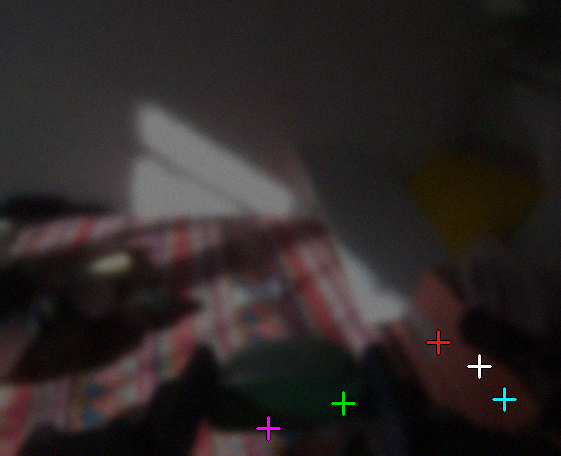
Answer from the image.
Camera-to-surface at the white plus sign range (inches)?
around 9.5 in
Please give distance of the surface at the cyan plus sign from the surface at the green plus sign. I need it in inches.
around 10.5 in
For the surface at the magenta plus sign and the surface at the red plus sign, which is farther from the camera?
the surface at the red plus sign
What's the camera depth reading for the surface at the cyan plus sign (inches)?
around 7.3 in
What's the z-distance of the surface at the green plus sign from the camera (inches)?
around 3.5 in
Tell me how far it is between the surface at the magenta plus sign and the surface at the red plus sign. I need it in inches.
around 13.4 in
